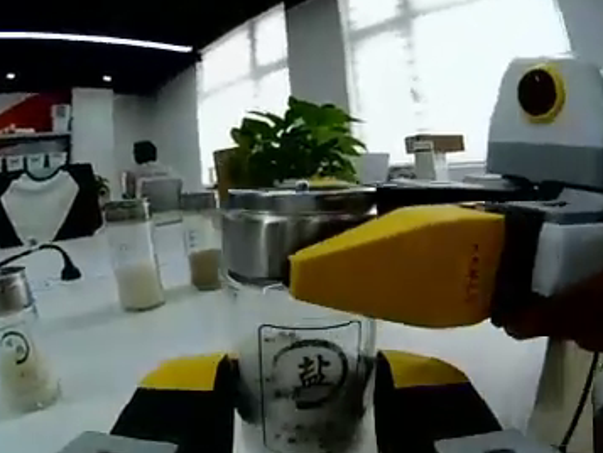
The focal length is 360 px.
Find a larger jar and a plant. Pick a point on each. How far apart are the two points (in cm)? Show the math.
Larger jar: pixel (304, 357), depth ~ 8.3 cm
Plant: pixel (308, 142), depth ~ 92.4 cm
Difference in the image plane ~ 18.7 cm
Depth difference = 92.4 - 8.3 = 84.1 cm
Straight-line distance = sqrt(difference in the image plane**2 + depth difference**2) = sqrt(18.7**2 + 84.1**2) = 86.2 cm
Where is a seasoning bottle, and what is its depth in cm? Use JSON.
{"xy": [129, 230], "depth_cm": 33.6}
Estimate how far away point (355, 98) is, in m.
2.732
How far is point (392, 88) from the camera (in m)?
2.514
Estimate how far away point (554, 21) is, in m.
1.631
